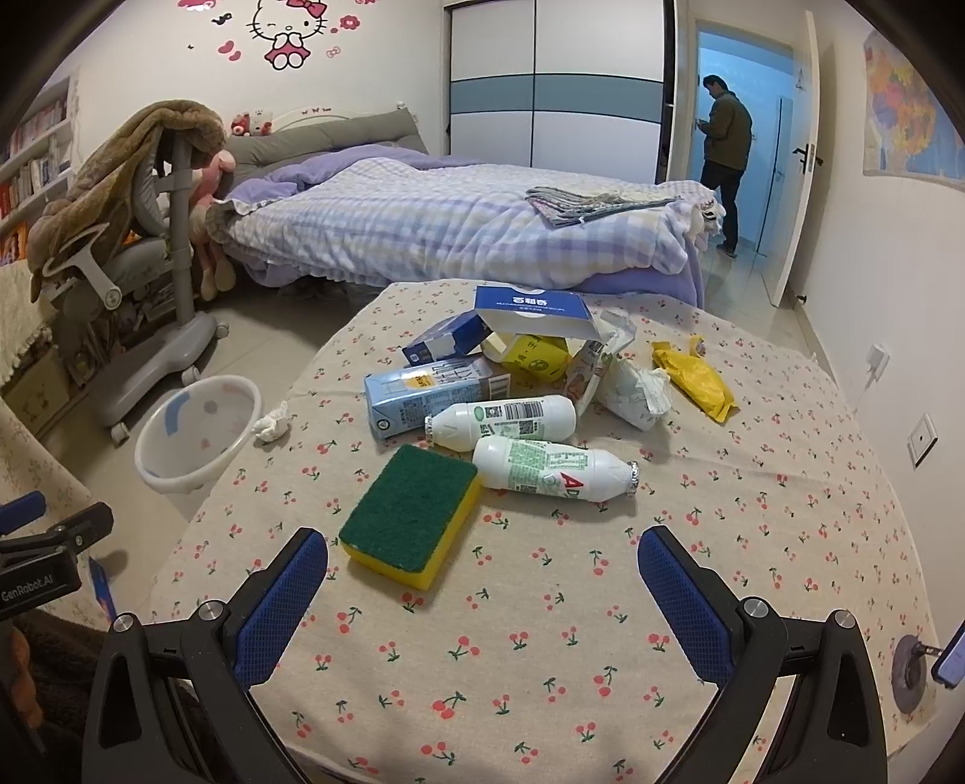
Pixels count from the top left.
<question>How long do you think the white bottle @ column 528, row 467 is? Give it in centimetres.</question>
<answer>around 11.6 cm</answer>
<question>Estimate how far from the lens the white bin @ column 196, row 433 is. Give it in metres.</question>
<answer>around 0.409 m</answer>
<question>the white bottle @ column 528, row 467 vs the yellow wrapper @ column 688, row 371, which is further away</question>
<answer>the yellow wrapper</answer>
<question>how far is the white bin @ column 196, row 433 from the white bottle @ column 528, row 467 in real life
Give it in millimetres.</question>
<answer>around 466 mm</answer>
